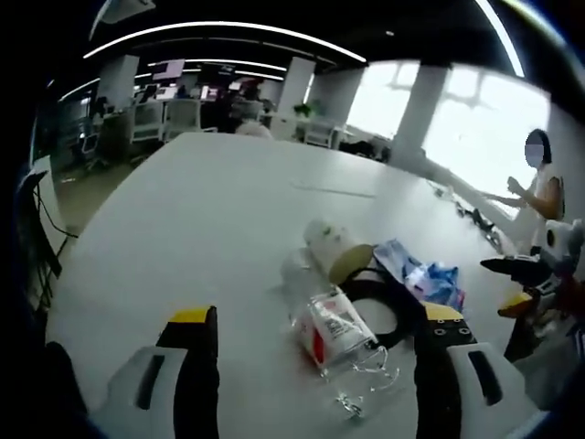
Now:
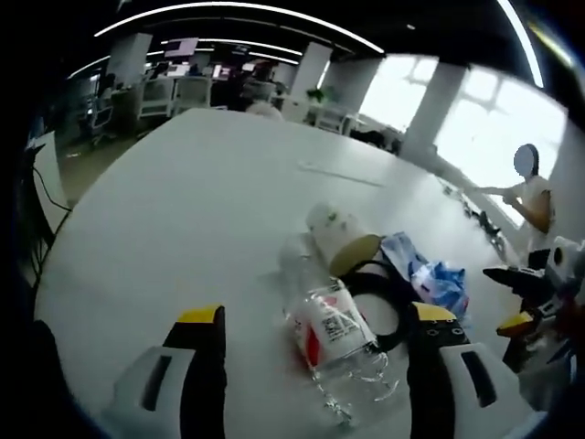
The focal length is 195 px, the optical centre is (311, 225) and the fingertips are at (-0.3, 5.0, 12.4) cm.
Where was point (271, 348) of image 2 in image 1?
[280, 352]
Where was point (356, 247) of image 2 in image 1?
[351, 257]
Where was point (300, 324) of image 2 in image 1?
[305, 326]
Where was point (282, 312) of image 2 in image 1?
[288, 319]
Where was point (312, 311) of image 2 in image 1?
[315, 314]
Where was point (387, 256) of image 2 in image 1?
[380, 263]
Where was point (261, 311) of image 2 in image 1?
[269, 320]
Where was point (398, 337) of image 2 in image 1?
[398, 335]
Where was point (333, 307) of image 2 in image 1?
[332, 310]
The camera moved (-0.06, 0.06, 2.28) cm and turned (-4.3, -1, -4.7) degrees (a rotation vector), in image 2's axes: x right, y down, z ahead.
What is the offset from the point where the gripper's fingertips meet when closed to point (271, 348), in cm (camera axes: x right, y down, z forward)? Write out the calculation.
In image 1: (280, 352)
Lens distortion: too large to triangulate
Depth by eye: about 14.0 cm
Right of the camera: about -3.5 cm
Down from the camera: about 10.6 cm
From the fingertips = (right, down, depth) - fingertips = (-3.5, 10.6, 14.0) - (-0.3, 5.0, 12.4) = (-3.2, 5.6, 1.6) cm
Is that point where the fingertips would close? no
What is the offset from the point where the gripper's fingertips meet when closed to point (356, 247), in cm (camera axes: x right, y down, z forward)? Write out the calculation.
In image 1: (351, 257)
Lens distortion: small
Without the rotation = (351, 257) rotated by (4.3, 1, 4.7) degrees = (352, 246)
Disparity in x = 352 - 356 = -4 px, too small to triangulate
Depth by eye: about 19.9 cm
Right of the camera = (x - centre x) * depth / focal length = (356 - 311) * 19.9 / 195 = 4.6 cm
Down from the camera = (y - centre y) * depth / focal length = (247 - 225) * 19.9 / 195 = 2.2 cm
From the fingertips = (right, down, depth) - fingertips = (4.6, 2.2, 19.9) - (-0.3, 5.0, 12.4) = (4.9, -2.8, 7.5) cm
Is that point where the fingertips would close? no
